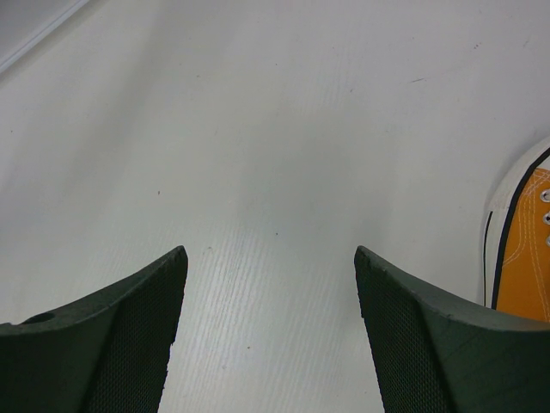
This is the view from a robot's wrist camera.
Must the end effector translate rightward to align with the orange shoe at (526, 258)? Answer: Yes.
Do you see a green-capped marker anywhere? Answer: No.
